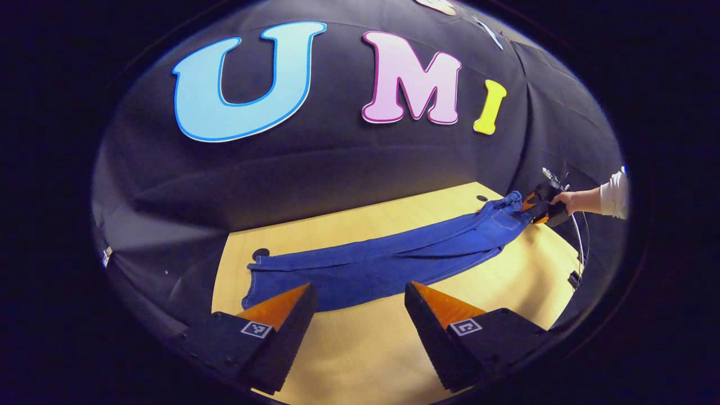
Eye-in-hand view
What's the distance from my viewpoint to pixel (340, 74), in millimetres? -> 257 mm.
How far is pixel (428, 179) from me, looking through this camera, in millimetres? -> 600 mm.
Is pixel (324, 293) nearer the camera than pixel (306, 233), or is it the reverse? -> Pixel (324, 293).
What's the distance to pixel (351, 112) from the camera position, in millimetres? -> 329 mm.
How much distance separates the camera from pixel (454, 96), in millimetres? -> 358 mm.
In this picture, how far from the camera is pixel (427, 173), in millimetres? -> 572 mm.
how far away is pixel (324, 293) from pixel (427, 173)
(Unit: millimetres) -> 512 mm.
